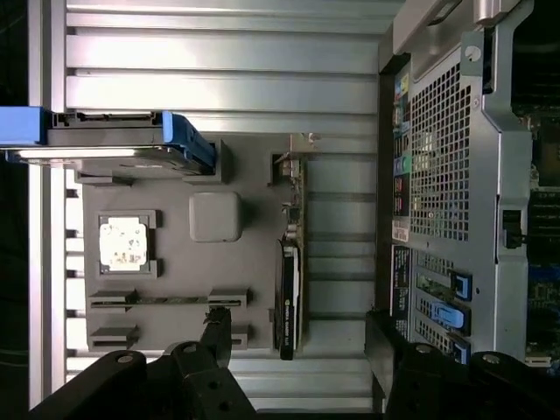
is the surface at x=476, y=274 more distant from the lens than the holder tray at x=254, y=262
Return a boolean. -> false
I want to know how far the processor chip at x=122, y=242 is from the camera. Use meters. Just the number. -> 0.318
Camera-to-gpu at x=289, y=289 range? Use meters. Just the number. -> 0.261
